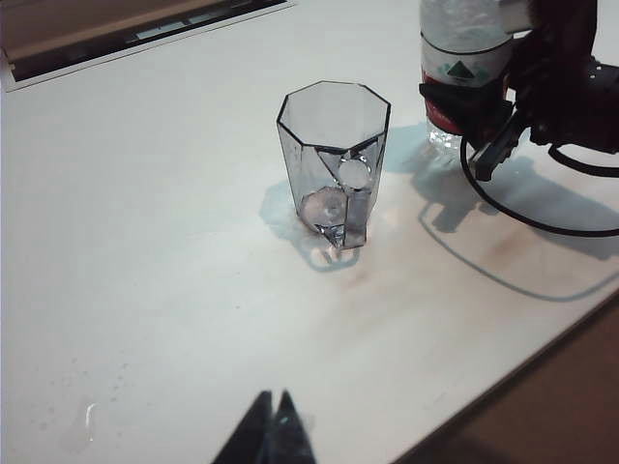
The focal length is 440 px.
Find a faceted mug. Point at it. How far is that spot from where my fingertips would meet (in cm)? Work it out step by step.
Where the fingertips would meet: pixel (274, 409), depth ≈ 9.5 cm
Faceted mug: pixel (333, 164), depth ≈ 28.3 cm
Ahead = object depth - fingertip depth = 28.3 - 9.5 = 18.8 cm
Right of the fingertips ≈ 1.9 cm
Down from the fingertips ≈ -8.2 cm
Total distance = √(ahead² + right² + down²) = √(18.8² + 1.9² + (-8.2)²) = 20.6 cm
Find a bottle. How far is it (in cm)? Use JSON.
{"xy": [463, 58], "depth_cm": 31.9}
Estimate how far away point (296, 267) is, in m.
0.352
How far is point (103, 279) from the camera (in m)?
0.347
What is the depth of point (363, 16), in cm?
62.6
